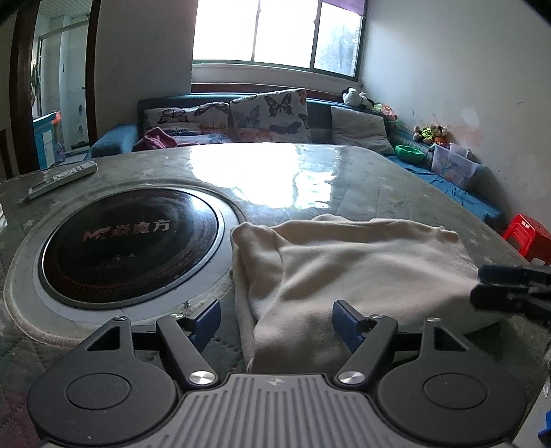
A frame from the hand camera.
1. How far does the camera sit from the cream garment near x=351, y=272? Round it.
18 centimetres.
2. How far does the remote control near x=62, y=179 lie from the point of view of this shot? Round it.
35 centimetres.
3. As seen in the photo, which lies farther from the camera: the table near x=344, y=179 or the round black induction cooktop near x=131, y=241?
The table.
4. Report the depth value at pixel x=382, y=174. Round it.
51 centimetres.
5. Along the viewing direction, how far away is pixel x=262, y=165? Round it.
47 centimetres.
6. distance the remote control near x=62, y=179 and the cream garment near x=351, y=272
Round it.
51 centimetres.
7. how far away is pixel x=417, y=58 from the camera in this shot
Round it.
180 centimetres.
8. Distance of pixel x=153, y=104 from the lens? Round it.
151 centimetres.
